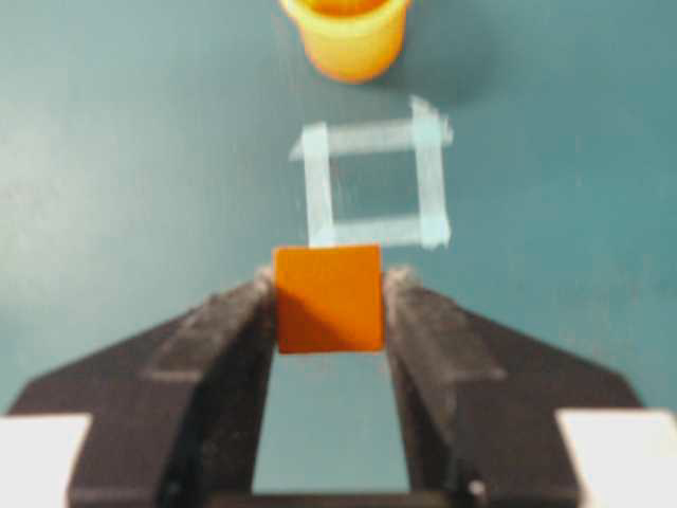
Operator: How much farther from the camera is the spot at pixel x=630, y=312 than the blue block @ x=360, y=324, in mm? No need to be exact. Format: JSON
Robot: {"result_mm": null}
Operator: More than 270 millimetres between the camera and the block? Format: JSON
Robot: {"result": false}
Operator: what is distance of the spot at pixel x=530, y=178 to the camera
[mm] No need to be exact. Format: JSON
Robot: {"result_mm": 320}
